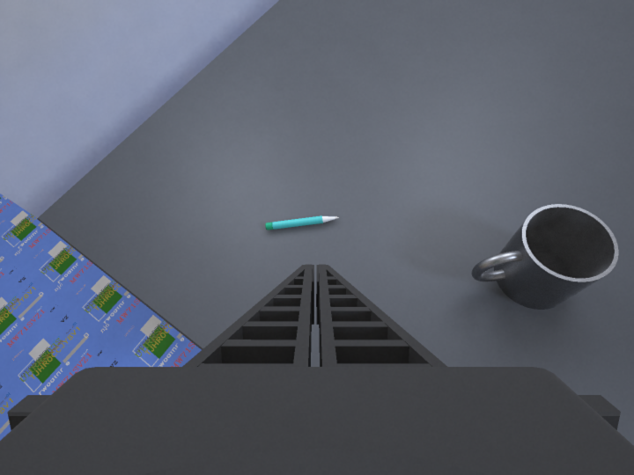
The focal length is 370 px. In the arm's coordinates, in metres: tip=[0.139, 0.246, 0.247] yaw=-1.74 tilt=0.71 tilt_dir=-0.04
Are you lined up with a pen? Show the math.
Pen: at (298, 222)
Where the gripper would land if it went straight down: (340, 364)
Offset right in the image ≈ -0.046 m
Offset up in the image ≈ 0.161 m
Image right, in the arm's axes = (cos(yaw), sin(yaw)) = (cos(-1.74), sin(-1.74)) = (-0.168, -0.986)
Image up, in the arm's axes = (-sin(yaw), cos(yaw)) = (0.986, -0.168)
Move = offset right × image right + offset up × image up = -0.046 × (-0.168, -0.986) + 0.161 × (0.986, -0.168) = (0.166, 0.018) m
New position = tip + move = (0.139, 0.246) + (0.166, 0.018) = (0.305, 0.264) m
Length of the move = √(0.166² + 0.018²) = 0.167 m
Lined up (within 0.02 m)? 0.167 ≥ 0.02, so no
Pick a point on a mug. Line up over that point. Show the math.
Mug: at (559, 250)
Where the gripper would land if it went straight down: (340, 364)
Offset right in the image ≈ 0.231 m
Offset up in the image ≈ 0.109 m
Image right, in the arm's axes = (cos(yaw), sin(yaw)) = (cos(-1.74), sin(-1.74)) = (-0.168, -0.986)
Image up, in the arm's axes = (-sin(yaw), cos(yaw)) = (0.986, -0.168)
Move = offset right × image right + offset up × image up = 0.231 × (-0.168, -0.986) + 0.109 × (0.986, -0.168) = (0.069, -0.246) m
New position = tip + move = (0.139, 0.246) + (0.069, -0.246) = (0.208, 0.000) m
Length of the move = √(0.069² + (-0.246)²) = 0.255 m
Already lined up (within 0.02 m)? 0.255 ≥ 0.02, so no
